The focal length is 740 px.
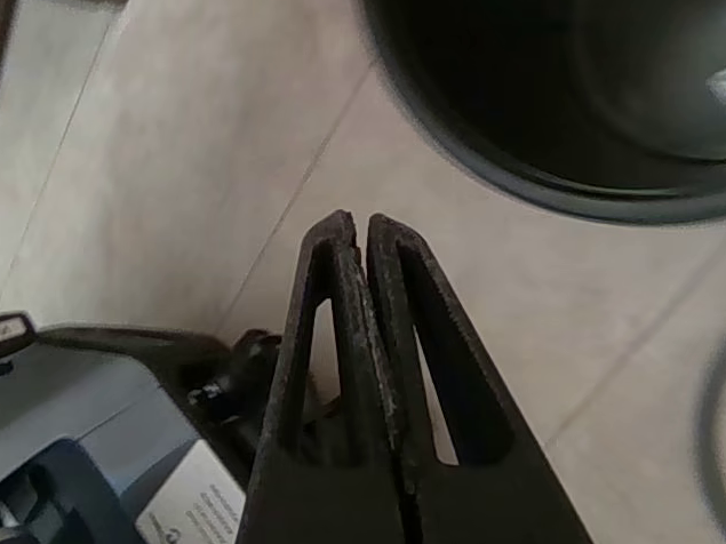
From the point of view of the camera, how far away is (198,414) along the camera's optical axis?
43.8cm

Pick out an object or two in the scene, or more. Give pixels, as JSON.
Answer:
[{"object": "black bin", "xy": [657, 36]}]

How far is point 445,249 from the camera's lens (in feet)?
1.982

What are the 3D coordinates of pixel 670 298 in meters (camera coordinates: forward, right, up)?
(0.524, 0.212, -0.018)

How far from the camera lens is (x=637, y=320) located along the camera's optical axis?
21.12 inches

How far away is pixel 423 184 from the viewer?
0.607 metres

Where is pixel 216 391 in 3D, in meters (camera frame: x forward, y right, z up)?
(0.449, -0.092, -0.074)

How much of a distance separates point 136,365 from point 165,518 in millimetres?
95

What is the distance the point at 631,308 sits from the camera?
0.537 metres

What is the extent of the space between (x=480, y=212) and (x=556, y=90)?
120 mm

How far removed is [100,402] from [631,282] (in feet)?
1.229

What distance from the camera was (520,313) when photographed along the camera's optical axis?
0.578m

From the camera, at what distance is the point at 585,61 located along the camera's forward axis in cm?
52.2

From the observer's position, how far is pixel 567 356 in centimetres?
56.3
